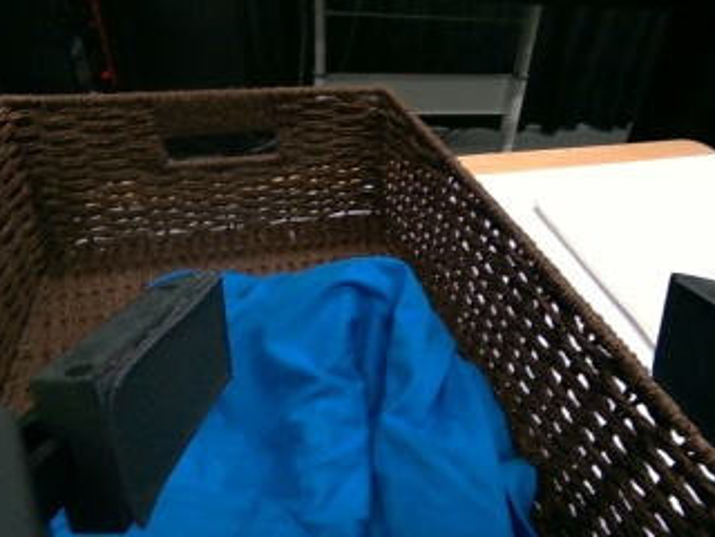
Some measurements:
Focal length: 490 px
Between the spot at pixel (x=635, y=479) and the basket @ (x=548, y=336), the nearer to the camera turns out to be the spot at pixel (x=635, y=479).
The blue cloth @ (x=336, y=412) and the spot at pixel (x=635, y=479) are 121 mm apart.
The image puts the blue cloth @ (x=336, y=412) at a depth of 219 mm.
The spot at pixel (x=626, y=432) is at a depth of 161 mm.
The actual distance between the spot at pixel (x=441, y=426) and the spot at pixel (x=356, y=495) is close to 46 mm.
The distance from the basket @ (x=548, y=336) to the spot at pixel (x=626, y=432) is 49 mm.
